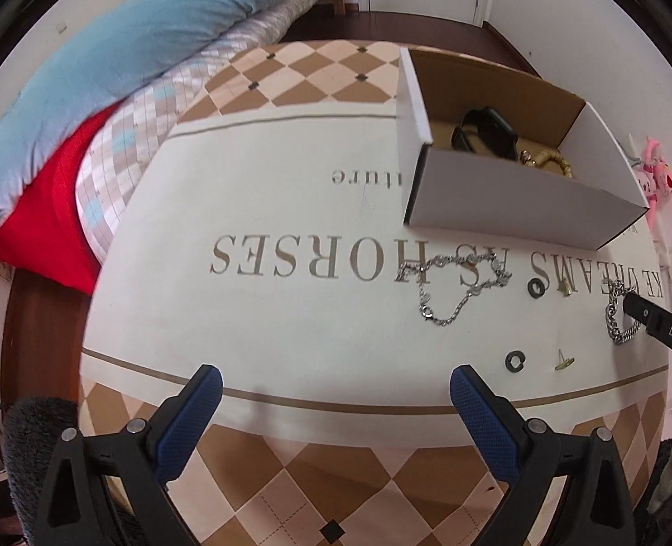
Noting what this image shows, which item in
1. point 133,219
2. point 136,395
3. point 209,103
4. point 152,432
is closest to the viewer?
point 152,432

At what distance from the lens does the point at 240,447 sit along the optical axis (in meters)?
0.132

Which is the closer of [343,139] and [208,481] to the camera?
[208,481]

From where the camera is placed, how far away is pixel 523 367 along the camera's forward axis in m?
0.135

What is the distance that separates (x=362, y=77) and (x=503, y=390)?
1.013 feet

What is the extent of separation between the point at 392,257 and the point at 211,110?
0.253 meters

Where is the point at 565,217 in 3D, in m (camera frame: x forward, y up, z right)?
(0.130, 0.037, 0.146)

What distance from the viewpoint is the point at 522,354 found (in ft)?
0.450

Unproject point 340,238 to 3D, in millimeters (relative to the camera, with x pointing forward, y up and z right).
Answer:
(174, 22, 3)

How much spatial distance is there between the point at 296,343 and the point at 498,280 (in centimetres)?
13.1

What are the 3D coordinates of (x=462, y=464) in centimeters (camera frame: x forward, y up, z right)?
(11.9, -10.8, 7.3)

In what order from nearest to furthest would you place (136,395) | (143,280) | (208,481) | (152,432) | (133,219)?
(152,432) → (208,481) → (136,395) → (143,280) → (133,219)

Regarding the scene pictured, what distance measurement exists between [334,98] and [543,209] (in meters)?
0.206

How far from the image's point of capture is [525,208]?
134mm

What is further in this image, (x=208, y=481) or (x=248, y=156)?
(x=248, y=156)

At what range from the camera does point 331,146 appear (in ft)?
0.672

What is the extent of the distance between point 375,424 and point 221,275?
0.131 metres

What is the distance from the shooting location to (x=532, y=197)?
0.403ft

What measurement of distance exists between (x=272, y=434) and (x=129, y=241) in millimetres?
195

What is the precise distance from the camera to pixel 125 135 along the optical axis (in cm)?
21.7

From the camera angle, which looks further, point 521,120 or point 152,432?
point 521,120

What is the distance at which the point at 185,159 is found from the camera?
0.718 feet

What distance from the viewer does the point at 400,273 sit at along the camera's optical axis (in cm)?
16.2
